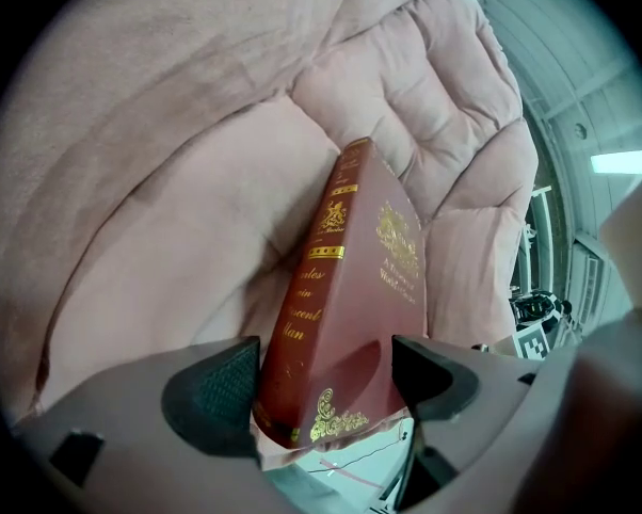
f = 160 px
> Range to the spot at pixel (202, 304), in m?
Around 0.067 m.
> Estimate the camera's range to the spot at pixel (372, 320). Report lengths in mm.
About 92 mm from the camera.
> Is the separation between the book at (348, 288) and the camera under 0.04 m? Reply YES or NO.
NO
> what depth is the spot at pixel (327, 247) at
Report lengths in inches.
It's 3.9 in away.
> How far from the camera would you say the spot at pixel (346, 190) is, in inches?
Estimated at 4.4 in.
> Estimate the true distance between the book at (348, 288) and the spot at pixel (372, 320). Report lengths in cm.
Approximately 2.9 cm.
